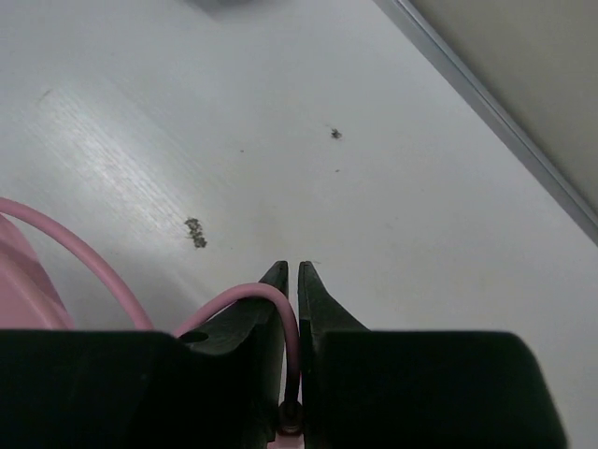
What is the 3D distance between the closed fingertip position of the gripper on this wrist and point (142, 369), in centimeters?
11.8

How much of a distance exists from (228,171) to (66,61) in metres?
0.169

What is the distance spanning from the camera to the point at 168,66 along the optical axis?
339mm

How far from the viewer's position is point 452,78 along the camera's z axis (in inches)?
16.48

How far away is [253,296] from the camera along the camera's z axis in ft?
0.332

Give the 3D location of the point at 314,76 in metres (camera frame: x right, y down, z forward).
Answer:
(0.007, -0.148, 0.373)

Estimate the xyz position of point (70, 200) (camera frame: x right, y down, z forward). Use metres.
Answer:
(-0.201, -0.018, 0.309)

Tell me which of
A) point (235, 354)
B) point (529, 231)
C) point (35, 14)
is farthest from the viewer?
point (529, 231)

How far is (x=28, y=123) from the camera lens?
307 mm

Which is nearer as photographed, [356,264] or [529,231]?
[356,264]

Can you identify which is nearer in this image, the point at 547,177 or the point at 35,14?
the point at 35,14

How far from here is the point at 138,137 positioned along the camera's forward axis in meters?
0.327

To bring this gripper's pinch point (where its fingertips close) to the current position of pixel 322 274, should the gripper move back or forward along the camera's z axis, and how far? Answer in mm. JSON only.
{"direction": "forward", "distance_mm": 205}

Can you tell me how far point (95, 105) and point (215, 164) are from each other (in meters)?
0.115

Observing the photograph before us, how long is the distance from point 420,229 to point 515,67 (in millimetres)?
210

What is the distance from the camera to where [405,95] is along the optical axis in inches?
15.61

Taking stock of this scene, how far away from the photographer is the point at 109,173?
1.044ft

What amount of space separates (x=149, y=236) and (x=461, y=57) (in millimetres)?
402

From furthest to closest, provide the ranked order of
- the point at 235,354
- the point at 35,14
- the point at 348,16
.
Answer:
the point at 348,16, the point at 35,14, the point at 235,354

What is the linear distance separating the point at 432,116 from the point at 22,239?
40.6 cm

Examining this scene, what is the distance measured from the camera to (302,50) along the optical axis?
373 millimetres

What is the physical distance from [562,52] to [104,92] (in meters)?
0.433

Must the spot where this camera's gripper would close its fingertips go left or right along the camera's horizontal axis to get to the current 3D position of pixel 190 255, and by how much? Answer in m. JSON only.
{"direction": "left", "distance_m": 0.099}

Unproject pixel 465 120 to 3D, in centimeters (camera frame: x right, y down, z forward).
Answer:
(17.9, -11.5, 41.2)

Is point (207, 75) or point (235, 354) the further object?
point (207, 75)

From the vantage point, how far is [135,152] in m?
0.325

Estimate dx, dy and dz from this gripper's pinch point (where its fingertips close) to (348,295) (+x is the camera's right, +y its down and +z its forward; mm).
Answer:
(47, 52, 209)
